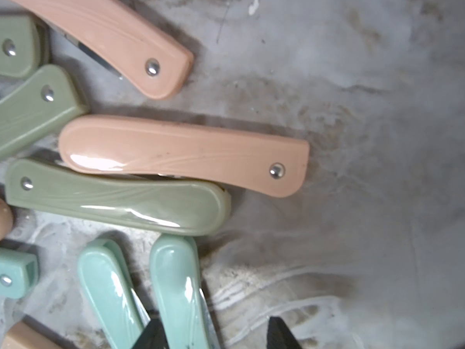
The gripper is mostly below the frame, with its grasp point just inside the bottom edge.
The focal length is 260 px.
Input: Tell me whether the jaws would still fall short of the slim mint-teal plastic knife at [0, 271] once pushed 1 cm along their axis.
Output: Yep.
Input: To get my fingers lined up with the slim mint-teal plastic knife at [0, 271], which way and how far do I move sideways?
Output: 10.3 cm left.
